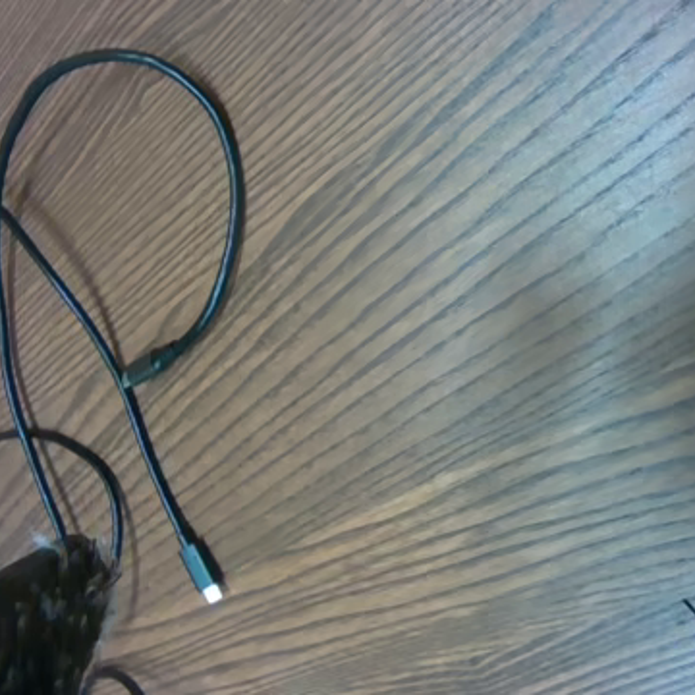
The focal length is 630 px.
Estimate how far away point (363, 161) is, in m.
0.233
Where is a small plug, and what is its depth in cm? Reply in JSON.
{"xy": [197, 558], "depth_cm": 30.2}
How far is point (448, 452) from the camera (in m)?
0.242
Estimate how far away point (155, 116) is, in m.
0.267
